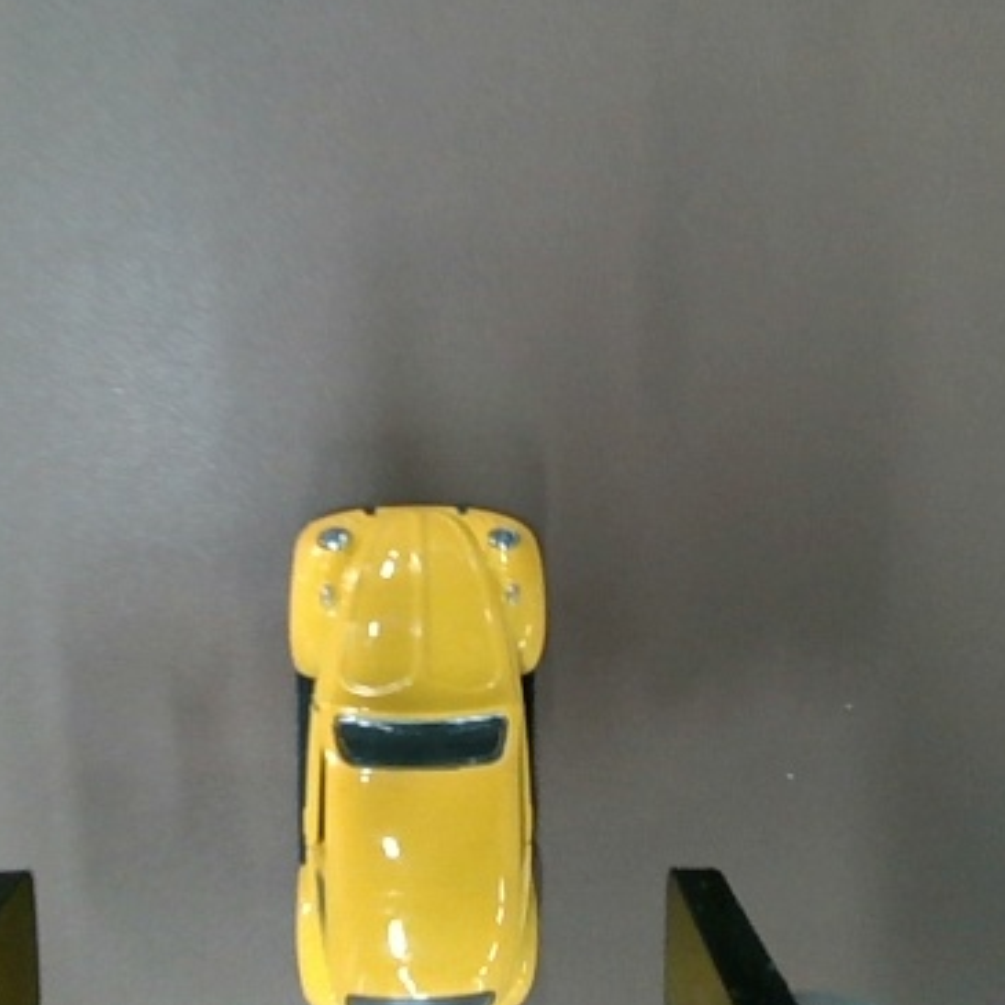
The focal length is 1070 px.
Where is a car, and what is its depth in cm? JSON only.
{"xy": [417, 598], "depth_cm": 18.8}
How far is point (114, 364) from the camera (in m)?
0.20
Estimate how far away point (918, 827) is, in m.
0.22
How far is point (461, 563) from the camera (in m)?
0.19
